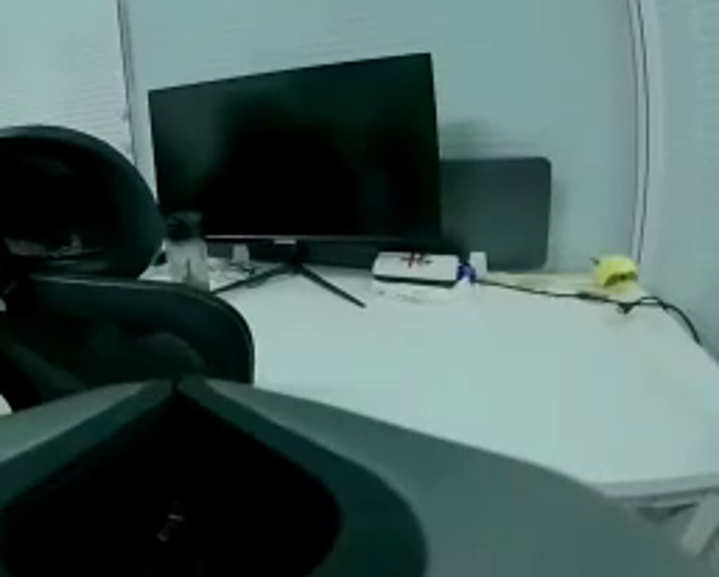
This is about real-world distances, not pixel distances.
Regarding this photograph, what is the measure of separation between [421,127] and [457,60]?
21.8 centimetres

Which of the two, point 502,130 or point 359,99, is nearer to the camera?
point 359,99

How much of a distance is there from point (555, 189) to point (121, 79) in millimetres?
1123

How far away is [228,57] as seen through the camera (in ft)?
2.966

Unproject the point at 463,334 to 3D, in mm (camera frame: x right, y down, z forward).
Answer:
(174, 79, 781)

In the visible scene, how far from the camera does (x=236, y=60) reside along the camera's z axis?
35.64 inches

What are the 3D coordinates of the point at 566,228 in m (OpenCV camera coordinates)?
(0.463, -0.113, 0.991)

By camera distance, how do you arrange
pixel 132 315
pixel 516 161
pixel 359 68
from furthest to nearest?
pixel 516 161 → pixel 359 68 → pixel 132 315

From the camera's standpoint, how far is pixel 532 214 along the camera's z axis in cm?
94.5

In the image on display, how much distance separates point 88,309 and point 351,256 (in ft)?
2.391

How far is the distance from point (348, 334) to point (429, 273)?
0.741ft

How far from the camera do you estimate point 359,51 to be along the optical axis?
0.884 m

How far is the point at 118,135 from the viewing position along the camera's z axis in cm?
100.5

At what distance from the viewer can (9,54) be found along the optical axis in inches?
36.71

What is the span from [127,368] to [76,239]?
0.474 ft

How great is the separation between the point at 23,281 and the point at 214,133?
2.006ft

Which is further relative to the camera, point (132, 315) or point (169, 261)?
point (169, 261)

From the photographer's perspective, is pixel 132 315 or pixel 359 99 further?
pixel 359 99

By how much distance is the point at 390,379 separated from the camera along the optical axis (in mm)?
659

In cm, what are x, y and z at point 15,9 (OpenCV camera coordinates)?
(-107.2, -90.0, 86.5)

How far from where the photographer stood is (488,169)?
3.009 ft

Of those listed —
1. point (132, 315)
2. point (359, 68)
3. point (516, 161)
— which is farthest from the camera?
point (516, 161)

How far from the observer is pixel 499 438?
555 millimetres
